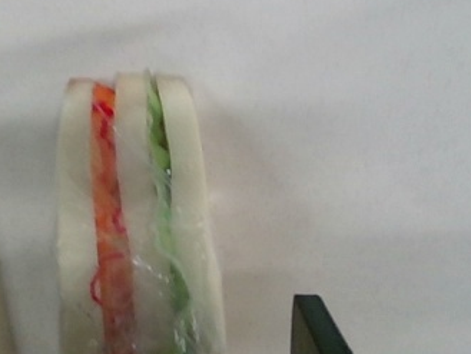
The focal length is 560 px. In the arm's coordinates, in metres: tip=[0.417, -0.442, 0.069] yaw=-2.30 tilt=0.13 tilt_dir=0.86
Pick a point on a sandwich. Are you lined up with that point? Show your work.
Sandwich: pixel (135, 261)
Where the gripper would land: (140, 283)
Gap right in the image ≈ -0.002 m
Gap up in the image ≈ 0.006 m
Image right, in the arm's axes = (cos(yaw), sin(yaw)) = (cos(-2.30), sin(-2.30)) = (-0.666, -0.746)
Image up, in the arm's axes = (-sin(yaw), cos(yaw)) = (0.746, -0.666)
Move = gap right × image right + gap up × image up = -0.002 × (-0.666, -0.746) + 0.006 × (0.746, -0.666) = (0.006, -0.003) m
Target = tip + move = (0.417, -0.442) + (0.006, -0.003) = (0.423, -0.445) m
Length of the move = √(0.006² + (-0.003)²) = 0.007 m
Lined up (within 0.02 m)? 0.007 < 0.02, so yes
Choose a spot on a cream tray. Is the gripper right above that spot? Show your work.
Cream tray: pixel (400, 59)
Where the gripper would land: (140, 283)
Gap right in the image ≈ 0.090 m
Gap up in the image ≈ 0.067 m
Image right, in the arm's axes = (cos(yaw), sin(yaw)) = (cos(-2.30), sin(-2.30)) = (-0.666, -0.746)
Image up, in the arm's axes = (-sin(yaw), cos(yaw)) = (0.746, -0.666)
Move = gap right × image right + gap up × image up = 0.090 × (-0.666, -0.746) + 0.067 × (0.746, -0.666) = (-0.010, -0.112) m
Target = tip + move = (0.417, -0.442) + (-0.010, -0.112) = (0.407, -0.554) m
Length of the move = √((-0.010)² + (-0.112)²) = 0.112 m
Lined up (within 0.02 m)? 0.112 ≥ 0.02, so no
